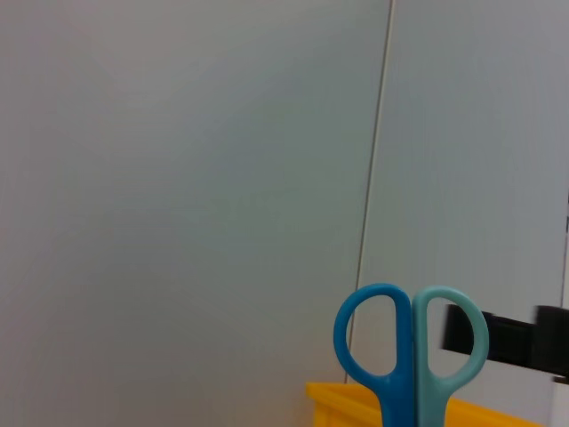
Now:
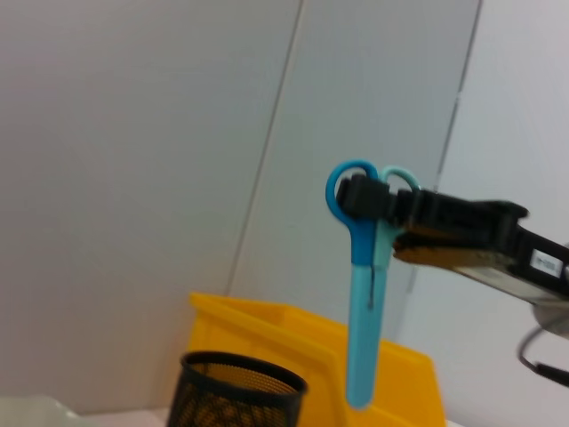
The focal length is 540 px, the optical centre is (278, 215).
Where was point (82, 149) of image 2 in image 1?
[187, 254]
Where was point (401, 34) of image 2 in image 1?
[497, 83]
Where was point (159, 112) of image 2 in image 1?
[255, 207]
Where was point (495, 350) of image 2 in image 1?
out of view
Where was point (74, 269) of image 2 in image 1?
[190, 370]
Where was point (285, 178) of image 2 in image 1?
[391, 250]
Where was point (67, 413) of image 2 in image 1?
out of view
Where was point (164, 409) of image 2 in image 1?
out of view
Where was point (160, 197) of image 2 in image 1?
[265, 288]
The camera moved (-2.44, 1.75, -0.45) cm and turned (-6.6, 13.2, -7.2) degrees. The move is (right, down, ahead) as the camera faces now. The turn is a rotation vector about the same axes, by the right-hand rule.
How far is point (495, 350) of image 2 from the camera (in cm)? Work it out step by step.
In image 1: out of view, so can't triangulate
Depth by eye ≈ 80.1 cm
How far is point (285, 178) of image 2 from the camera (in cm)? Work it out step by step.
In image 1: (391, 250)
Lens distortion: small
With the camera's turn undone = (391, 250) rotated by (6.6, -13.2, 7.2) degrees = (264, 193)
Disparity in x = 264 − 285 = -21 px
Pixels from centre = 264 − 278 = -14 px
Depth = (focal length × move right − pixels from centre × move ahead) ÷ disparity = (540 × (-2.44) − (-14) × (-0.45)) ÷ (-21) = (-1317.6 − 6.3) ÷ (-21) = -1323.9 ÷ (-21) = 63.0 cm
